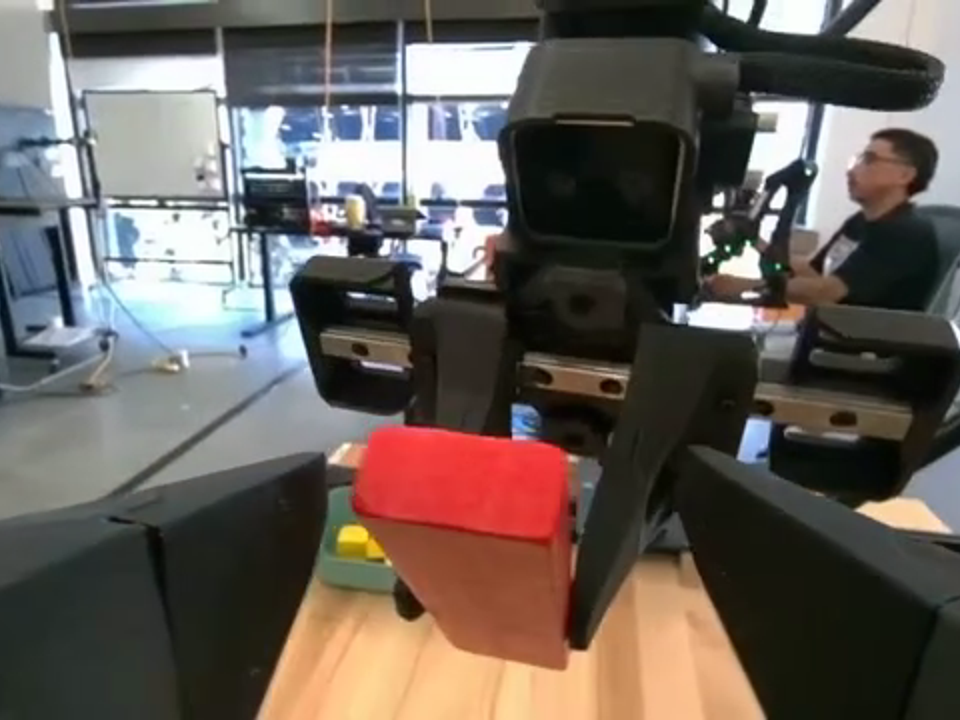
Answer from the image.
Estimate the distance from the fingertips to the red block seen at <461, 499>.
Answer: 1.8 centimetres
